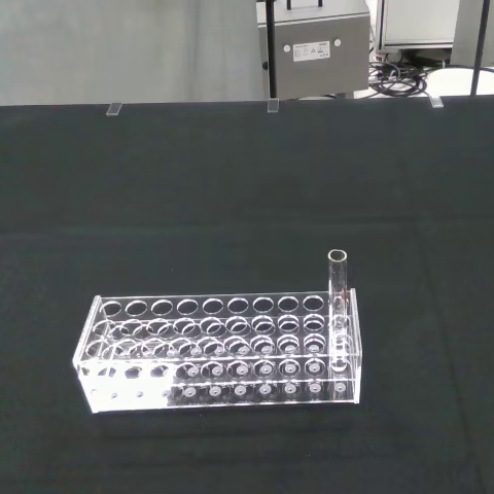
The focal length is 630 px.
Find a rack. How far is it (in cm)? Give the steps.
Pixel: (220, 351)
Opposite edges: (75, 350), (361, 340)
Apparent size = √((361 − 75)² + (350 − 340)²) = 286 px
Actual size ≈ 25.3 cm
Distance = focal length × actual size ÷ apparent size = 630 × 25.3 ÷ 286 = 55.7 cm
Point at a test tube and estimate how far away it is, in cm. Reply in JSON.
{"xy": [338, 279], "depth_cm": 54.5}
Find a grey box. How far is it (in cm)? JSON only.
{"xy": [317, 46], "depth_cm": 178.6}
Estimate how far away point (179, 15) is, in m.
1.510
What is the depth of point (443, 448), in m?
0.561
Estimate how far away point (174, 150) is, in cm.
93.7
